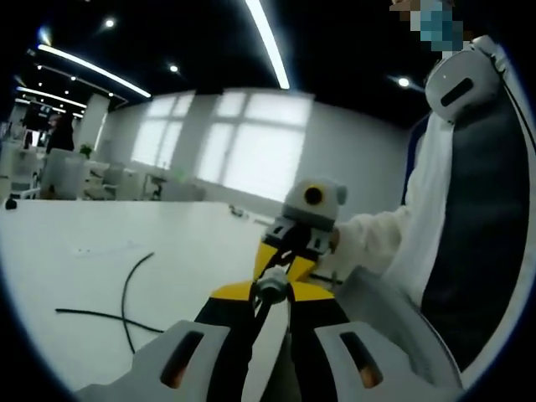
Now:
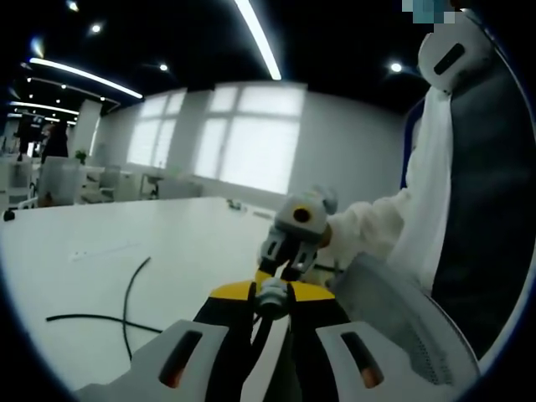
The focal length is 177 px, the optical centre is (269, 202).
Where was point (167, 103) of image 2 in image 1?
[174, 104]
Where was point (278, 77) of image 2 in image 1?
[286, 86]
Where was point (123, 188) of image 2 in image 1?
[126, 186]
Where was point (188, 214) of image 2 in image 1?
[190, 218]
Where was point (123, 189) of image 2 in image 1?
[126, 187]
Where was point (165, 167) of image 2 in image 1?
[169, 169]
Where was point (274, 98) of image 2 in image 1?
[281, 106]
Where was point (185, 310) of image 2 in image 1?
[184, 312]
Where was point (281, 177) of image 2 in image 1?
[284, 186]
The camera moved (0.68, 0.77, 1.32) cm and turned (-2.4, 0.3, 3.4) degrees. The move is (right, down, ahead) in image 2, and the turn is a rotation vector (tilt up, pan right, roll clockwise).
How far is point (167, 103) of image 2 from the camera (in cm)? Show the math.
In image 1: (174, 104)
Lens distortion: too large to triangulate
Depth by eye ~ 270.9 cm
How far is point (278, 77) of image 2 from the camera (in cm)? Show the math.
In image 1: (286, 86)
Lens distortion: too large to triangulate
Depth by eye ~ 196.3 cm
